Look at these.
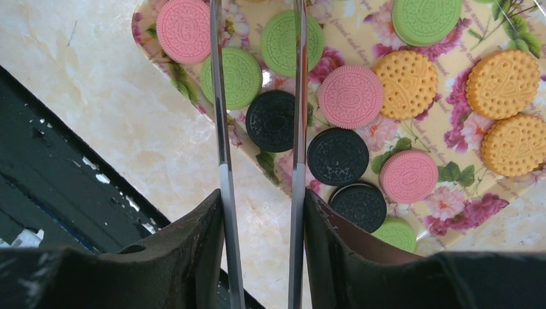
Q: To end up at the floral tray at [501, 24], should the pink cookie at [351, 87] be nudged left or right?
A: Right
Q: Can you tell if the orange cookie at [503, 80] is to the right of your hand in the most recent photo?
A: Yes
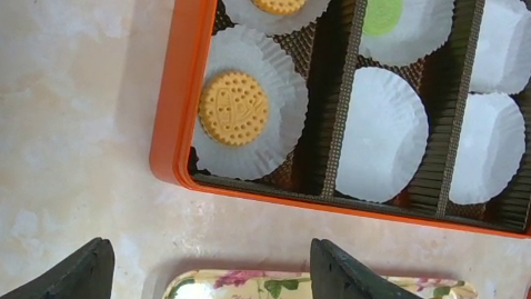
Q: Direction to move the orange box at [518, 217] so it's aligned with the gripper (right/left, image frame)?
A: Left
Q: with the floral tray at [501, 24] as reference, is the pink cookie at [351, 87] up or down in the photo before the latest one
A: Down
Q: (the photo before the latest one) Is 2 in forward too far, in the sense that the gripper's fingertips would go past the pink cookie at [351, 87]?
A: No
